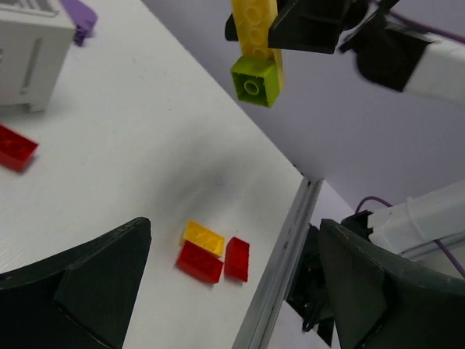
- Is the fingertip distance to the lime green lego seen at 256,80 shorter than 6cm?
A: No
B: Yes
- A
- how much further forward from the gripper tips to the yellow lego seen at 253,27
A: 6cm
B: 14cm
C: 1cm
D: 3cm
- B
- How far do I need to slide sideways to line up with the yellow lego seen at 253,27?
- Right: 1cm
